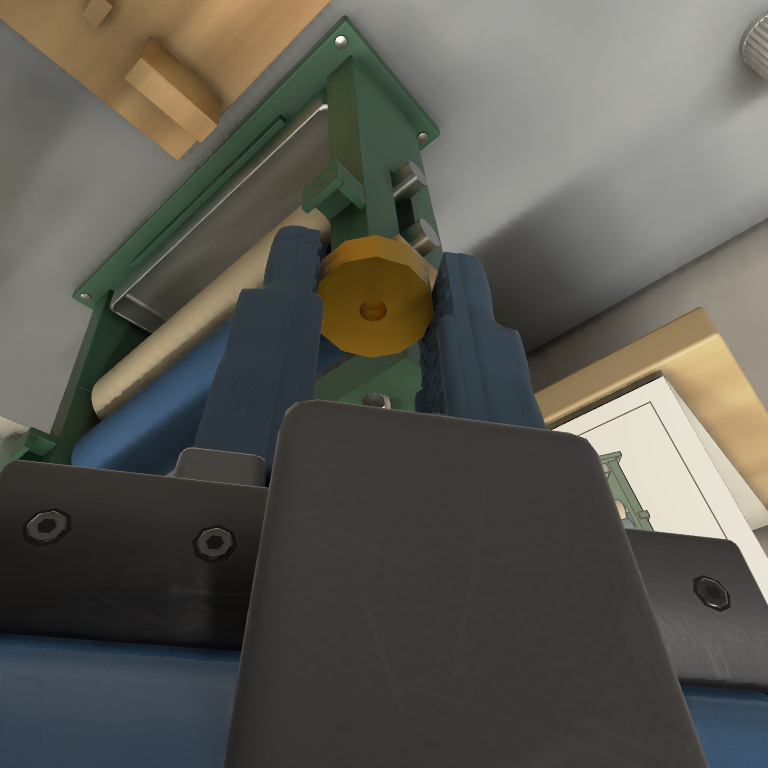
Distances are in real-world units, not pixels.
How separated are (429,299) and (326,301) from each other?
0.98 inches

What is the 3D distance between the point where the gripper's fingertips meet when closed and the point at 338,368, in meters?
0.052

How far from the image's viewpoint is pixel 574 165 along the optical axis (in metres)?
0.422

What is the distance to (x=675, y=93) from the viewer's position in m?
0.388

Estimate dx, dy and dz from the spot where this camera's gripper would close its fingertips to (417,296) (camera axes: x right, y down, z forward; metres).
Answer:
(0.011, 0.004, -0.011)

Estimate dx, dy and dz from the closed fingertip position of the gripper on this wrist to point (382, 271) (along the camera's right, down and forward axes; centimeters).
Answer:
(0.2, -0.1, -1.6)

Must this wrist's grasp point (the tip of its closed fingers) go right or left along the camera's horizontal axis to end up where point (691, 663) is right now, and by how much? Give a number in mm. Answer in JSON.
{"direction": "right", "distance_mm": 37}

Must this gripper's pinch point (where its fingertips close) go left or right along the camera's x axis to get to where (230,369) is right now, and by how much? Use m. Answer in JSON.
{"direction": "left", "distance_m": 0.023}

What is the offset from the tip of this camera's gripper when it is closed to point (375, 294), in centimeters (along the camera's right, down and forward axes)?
(0.1, 0.4, -1.1)

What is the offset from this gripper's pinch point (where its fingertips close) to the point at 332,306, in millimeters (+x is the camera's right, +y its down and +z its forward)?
(-10, 6, -9)

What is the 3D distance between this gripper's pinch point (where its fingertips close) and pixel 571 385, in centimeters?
14.8

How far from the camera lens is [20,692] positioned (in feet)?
0.173

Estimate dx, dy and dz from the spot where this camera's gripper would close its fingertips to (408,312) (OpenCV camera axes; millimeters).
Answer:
(9, 7, -8)

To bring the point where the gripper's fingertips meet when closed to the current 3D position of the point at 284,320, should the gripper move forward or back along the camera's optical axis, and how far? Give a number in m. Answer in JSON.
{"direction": "back", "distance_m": 0.042}

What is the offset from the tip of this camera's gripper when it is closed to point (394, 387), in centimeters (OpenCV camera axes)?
(0.6, 2.6, 3.6)

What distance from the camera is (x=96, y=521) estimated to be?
67 millimetres

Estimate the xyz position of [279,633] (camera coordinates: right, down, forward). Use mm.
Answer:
(-7, 16, 40)

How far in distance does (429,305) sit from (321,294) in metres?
0.026

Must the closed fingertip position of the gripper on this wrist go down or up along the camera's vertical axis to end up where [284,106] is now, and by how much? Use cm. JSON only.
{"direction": "up", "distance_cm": 14.3}

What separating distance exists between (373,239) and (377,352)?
2.9 centimetres
